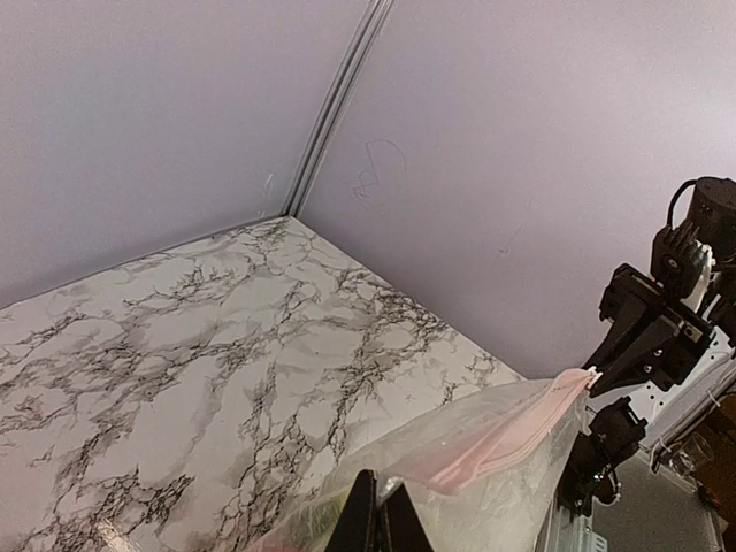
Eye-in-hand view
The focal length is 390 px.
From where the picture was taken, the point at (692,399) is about 24 in away.
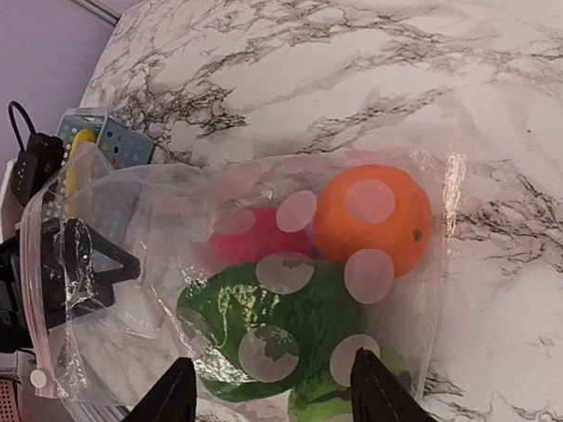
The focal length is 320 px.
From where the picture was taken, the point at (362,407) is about 3 in away.
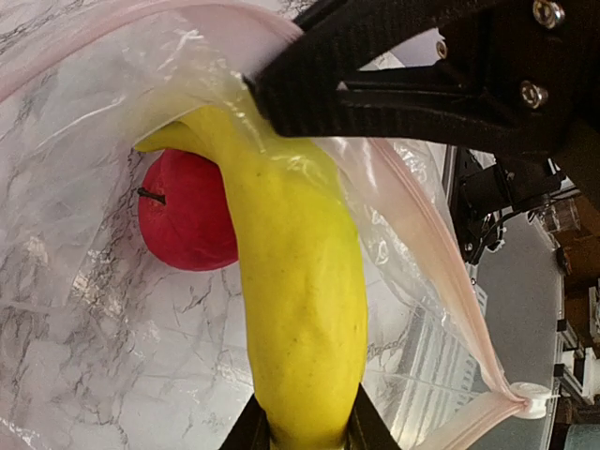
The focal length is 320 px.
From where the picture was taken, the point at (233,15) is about 2 in away.
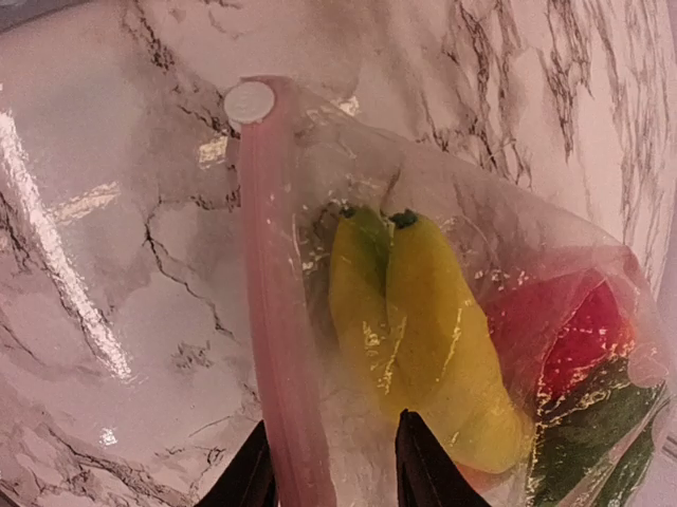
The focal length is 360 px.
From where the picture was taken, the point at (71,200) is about 4 in away.
